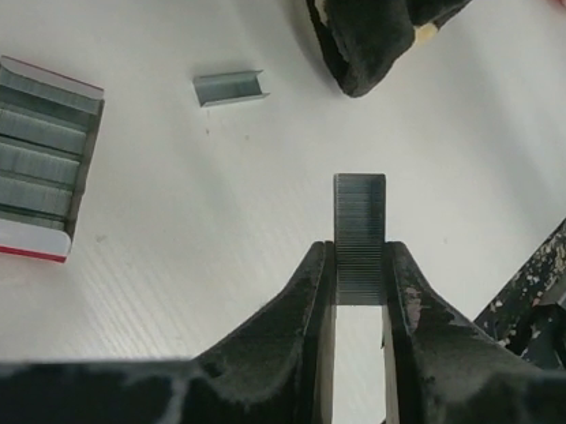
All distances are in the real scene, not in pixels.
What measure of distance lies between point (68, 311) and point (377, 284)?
142 millimetres

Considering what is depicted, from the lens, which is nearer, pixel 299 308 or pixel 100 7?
pixel 299 308

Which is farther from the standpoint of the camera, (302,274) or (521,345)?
(521,345)

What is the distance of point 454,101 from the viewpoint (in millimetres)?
385

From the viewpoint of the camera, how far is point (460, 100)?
0.39 metres

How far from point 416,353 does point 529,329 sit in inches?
13.56

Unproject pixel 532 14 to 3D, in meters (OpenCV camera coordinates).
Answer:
(0.207, -0.165, 0.459)

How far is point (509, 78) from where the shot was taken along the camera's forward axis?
0.42 metres

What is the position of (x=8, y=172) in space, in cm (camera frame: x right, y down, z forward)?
(-10.0, -1.5, 23.2)

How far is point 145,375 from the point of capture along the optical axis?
3.6 cm

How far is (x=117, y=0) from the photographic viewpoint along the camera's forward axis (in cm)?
27.3

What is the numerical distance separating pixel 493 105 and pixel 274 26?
0.597 ft

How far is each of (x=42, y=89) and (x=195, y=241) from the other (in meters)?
0.09

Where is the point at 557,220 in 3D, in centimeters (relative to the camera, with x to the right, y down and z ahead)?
(20.9, 0.7, 42.5)

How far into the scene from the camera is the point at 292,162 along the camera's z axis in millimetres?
306

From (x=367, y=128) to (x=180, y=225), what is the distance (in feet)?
0.42

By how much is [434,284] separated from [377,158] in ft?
0.27

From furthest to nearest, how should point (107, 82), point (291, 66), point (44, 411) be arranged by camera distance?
point (291, 66), point (107, 82), point (44, 411)

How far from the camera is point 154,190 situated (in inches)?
10.45

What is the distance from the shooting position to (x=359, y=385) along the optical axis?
0.30 metres

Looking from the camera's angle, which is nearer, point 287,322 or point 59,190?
point 287,322

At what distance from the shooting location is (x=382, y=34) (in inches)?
10.75

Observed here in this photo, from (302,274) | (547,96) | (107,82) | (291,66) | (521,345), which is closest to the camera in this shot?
(302,274)
